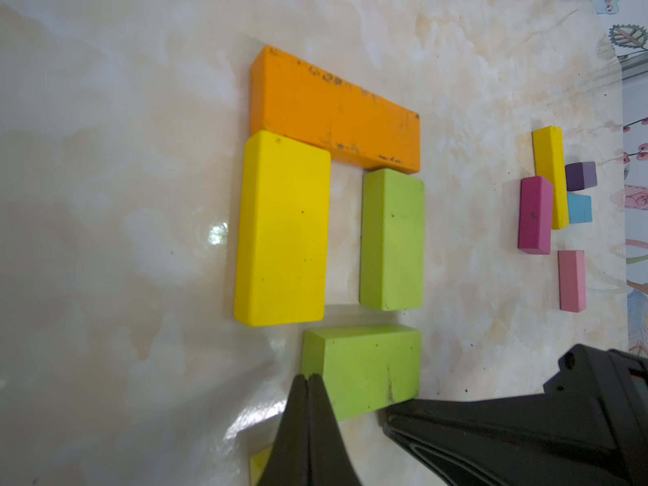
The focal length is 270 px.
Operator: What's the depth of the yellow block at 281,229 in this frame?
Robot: 91 millimeters.
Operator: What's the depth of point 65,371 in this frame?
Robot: 69 millimeters.
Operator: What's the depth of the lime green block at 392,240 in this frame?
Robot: 125 millimeters.
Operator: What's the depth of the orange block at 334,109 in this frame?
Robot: 107 millimeters.
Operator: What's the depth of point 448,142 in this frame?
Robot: 182 millimeters.
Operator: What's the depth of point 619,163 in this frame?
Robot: 524 millimeters.
